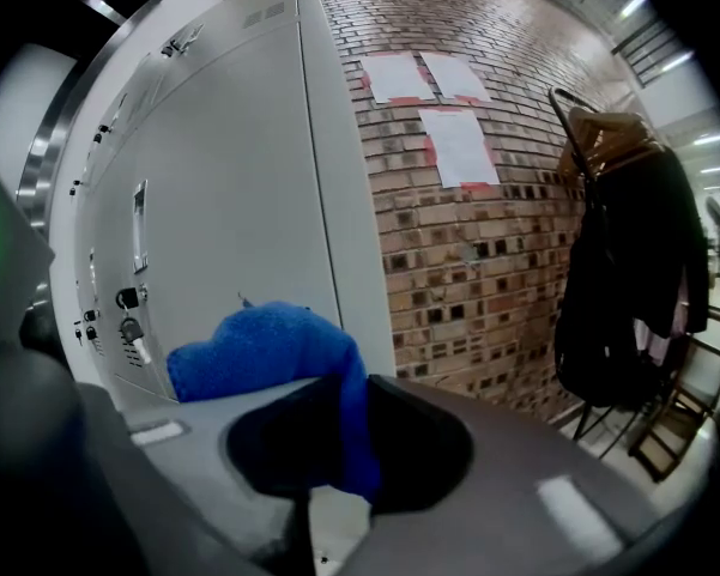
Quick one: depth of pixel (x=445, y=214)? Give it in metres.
0.497 m

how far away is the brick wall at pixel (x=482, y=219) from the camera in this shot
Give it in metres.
0.491 m

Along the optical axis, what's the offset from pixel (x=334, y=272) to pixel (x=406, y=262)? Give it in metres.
0.408 m

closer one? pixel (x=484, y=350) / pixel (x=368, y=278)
pixel (x=368, y=278)

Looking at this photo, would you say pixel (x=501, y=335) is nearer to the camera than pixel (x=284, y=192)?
no

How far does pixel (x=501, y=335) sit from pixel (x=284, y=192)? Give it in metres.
0.736 m

